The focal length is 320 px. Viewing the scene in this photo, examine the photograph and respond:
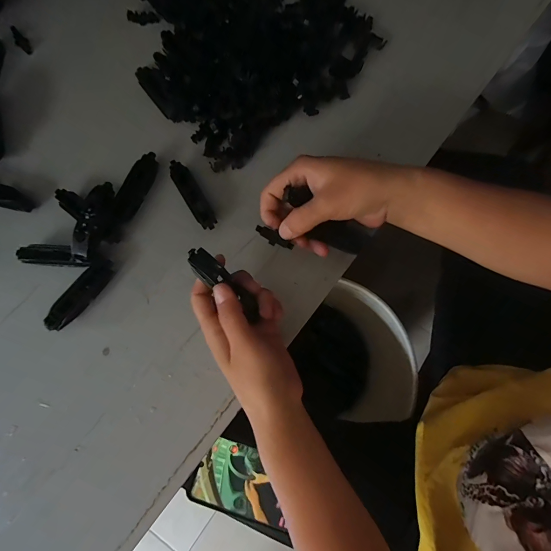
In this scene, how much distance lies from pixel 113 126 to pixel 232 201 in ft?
0.541

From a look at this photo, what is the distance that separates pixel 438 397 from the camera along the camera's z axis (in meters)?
0.423

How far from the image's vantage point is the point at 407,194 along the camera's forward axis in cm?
24.8

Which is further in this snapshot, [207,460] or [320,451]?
[207,460]

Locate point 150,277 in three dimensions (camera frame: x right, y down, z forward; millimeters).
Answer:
(-127, 2, 324)

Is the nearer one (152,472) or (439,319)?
(152,472)

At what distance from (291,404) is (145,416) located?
0.147 m

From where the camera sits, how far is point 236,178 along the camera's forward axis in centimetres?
34.6

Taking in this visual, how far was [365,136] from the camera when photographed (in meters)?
0.357

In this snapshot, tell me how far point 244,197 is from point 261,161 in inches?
1.78

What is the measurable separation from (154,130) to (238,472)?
40.4 centimetres

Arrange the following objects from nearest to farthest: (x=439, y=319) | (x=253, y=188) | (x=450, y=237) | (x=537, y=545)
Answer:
1. (x=537, y=545)
2. (x=450, y=237)
3. (x=253, y=188)
4. (x=439, y=319)

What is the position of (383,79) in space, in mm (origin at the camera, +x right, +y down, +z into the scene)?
(124, -223, 372)

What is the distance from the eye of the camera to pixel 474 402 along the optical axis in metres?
0.379

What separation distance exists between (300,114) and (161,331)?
0.272 metres

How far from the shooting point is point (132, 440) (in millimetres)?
290

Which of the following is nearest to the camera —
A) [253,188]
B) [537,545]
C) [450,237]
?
[537,545]

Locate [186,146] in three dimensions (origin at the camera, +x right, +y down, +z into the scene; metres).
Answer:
(-0.096, -0.139, 0.349)

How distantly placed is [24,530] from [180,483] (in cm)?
14.3

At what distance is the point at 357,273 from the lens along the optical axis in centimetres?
58.1

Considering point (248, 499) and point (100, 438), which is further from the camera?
point (248, 499)

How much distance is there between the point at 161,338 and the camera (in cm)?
31.1

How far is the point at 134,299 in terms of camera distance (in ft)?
1.042
